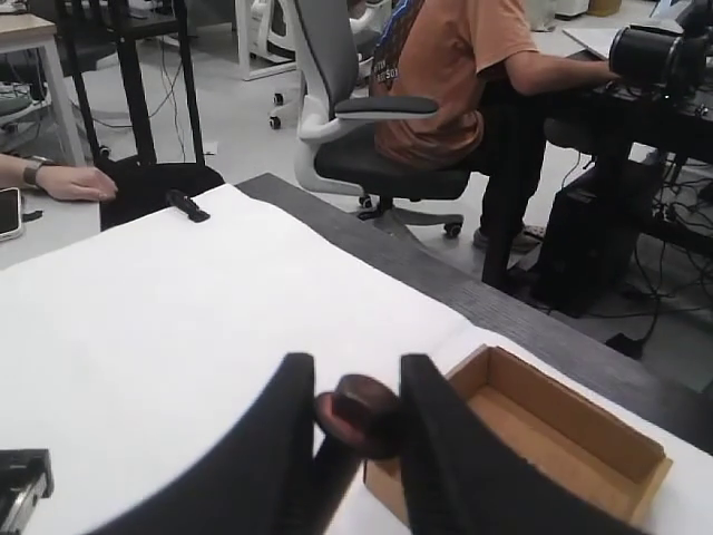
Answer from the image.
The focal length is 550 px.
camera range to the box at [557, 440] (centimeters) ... 43.7
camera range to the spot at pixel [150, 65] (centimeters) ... 337.8
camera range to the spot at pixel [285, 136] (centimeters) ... 273.8
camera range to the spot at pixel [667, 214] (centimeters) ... 216.8
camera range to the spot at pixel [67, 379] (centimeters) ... 47.3
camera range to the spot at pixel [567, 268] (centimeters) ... 163.8
